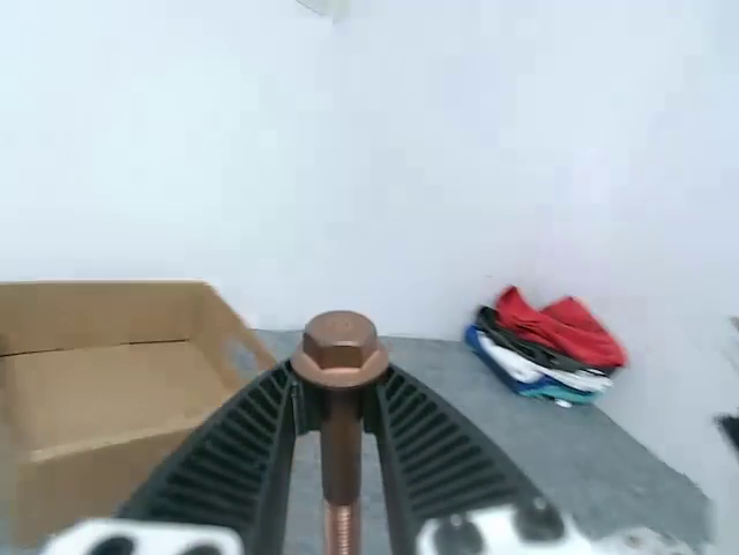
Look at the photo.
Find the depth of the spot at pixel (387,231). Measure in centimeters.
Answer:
Approximately 64.4 centimeters.
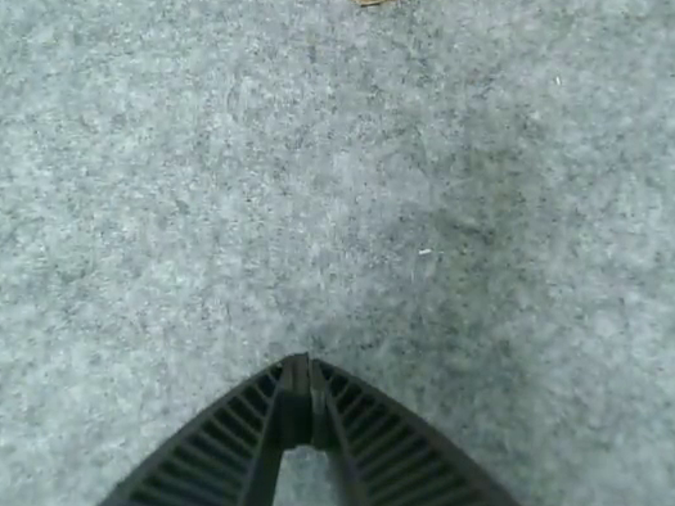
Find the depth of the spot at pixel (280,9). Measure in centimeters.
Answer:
Approximately 19.3 centimeters.
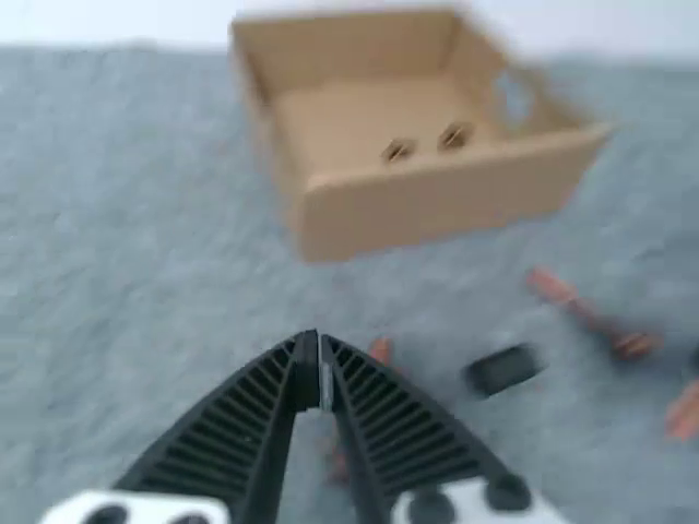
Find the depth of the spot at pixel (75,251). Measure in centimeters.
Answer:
Approximately 28.6 centimeters.
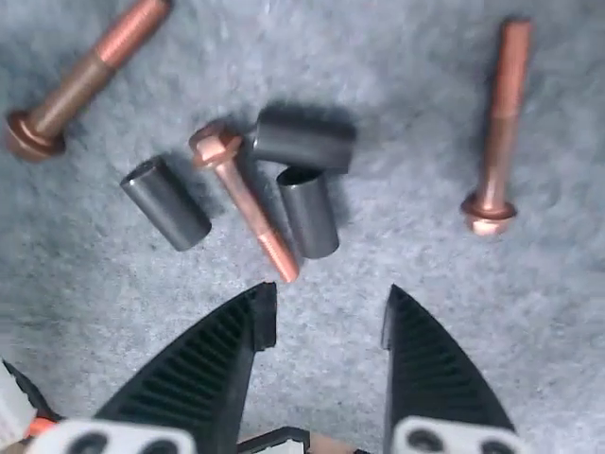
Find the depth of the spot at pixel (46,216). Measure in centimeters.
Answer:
Approximately 17.7 centimeters.
